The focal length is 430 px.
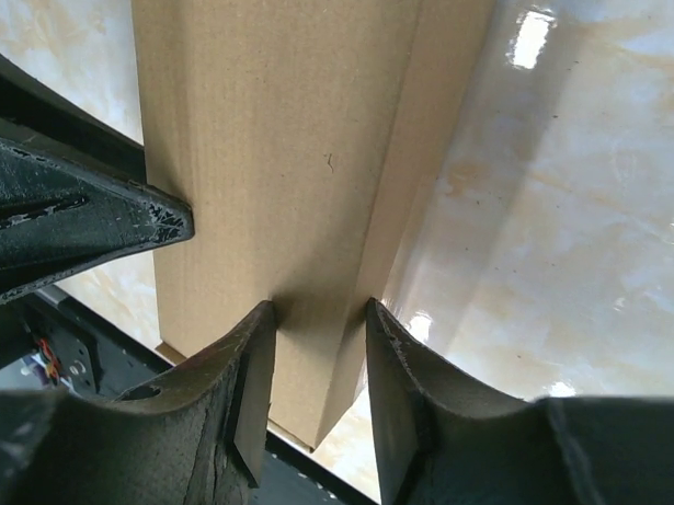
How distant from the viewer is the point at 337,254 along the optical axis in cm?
12.3

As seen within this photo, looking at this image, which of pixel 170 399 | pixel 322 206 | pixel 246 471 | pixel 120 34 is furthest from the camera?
pixel 120 34

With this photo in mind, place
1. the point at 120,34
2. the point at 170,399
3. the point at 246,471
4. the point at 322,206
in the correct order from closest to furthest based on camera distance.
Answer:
the point at 170,399 < the point at 246,471 < the point at 322,206 < the point at 120,34

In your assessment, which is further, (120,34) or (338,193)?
(120,34)

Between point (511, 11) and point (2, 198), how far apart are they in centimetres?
15.7

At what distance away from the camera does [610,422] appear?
0.107 feet

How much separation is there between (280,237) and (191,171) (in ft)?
0.13

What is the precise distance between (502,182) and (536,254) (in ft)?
0.09

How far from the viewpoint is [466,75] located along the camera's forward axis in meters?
0.13

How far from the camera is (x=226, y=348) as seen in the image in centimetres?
10.0

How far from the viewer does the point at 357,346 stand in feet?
0.51

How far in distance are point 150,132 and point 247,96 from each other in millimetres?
48

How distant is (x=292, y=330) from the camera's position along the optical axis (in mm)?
147

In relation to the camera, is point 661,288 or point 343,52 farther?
point 661,288

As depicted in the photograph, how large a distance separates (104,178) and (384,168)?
0.09m

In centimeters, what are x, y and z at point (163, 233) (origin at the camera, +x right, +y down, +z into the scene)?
(-6.1, -0.7, 15.0)

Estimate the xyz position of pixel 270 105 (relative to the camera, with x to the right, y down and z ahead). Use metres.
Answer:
(-0.018, -0.039, 0.113)

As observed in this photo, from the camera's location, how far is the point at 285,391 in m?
0.16

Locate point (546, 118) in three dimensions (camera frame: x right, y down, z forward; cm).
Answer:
(6.2, -4.0, 12.8)

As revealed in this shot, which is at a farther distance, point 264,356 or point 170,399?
point 264,356

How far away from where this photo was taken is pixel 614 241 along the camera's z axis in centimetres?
13.3

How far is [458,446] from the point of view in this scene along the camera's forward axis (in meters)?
0.05

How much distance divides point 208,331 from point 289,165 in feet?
0.29
